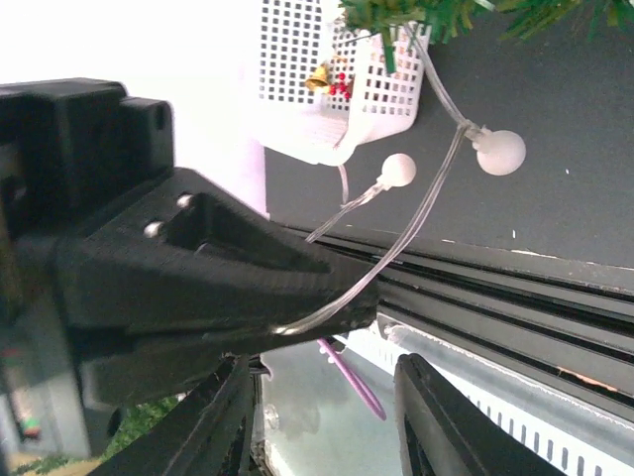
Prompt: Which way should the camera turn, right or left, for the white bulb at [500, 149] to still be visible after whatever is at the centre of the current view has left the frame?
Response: right

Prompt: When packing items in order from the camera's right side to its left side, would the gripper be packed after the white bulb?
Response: yes

